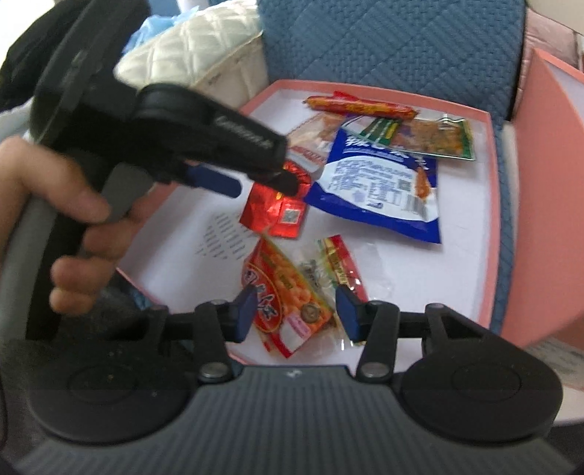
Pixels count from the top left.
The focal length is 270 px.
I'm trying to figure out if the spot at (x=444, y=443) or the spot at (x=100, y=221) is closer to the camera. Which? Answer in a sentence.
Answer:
The spot at (x=444, y=443) sits closer.
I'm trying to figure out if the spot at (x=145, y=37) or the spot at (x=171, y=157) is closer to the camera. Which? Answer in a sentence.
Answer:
The spot at (x=171, y=157) sits closer.
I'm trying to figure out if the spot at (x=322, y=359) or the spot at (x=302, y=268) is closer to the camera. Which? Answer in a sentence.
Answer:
The spot at (x=322, y=359) sits closer.
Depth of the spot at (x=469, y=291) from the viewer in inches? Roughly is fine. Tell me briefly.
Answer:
Roughly 8 inches from the viewpoint.
